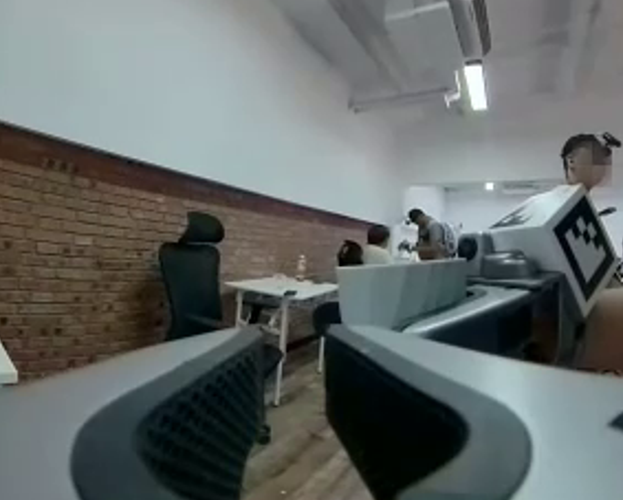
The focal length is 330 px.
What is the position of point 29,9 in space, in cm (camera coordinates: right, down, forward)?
(-122.7, -96.5, 90.1)

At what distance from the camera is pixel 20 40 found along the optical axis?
0.918 meters

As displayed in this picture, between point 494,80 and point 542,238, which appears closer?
point 542,238

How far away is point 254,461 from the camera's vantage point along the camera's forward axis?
1520 mm

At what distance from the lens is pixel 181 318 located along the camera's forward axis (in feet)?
5.522

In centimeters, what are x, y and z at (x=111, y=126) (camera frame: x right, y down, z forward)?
(-98.7, -56.9, 138.6)

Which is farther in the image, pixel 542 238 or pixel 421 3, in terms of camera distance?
pixel 421 3

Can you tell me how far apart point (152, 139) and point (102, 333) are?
108.6 cm

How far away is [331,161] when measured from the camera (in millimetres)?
3392

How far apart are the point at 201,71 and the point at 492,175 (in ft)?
13.759

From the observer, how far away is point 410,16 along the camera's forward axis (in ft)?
6.493

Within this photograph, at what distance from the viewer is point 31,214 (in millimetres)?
1232

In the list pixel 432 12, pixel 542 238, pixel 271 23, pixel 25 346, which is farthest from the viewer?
pixel 271 23

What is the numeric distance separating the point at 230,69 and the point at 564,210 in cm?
229.7

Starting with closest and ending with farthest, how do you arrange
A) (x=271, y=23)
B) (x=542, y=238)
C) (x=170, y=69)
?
1. (x=542, y=238)
2. (x=170, y=69)
3. (x=271, y=23)

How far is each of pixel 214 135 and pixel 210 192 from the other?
15.92 inches

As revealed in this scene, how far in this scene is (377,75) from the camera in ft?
11.388

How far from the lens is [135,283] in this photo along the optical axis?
1.769 m

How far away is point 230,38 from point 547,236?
94.25 inches

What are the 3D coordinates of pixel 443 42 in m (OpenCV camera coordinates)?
(1.108, -1.628, 2.254)

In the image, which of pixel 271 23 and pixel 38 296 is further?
pixel 271 23

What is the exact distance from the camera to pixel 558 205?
0.593ft

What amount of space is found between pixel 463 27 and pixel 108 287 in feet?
9.854
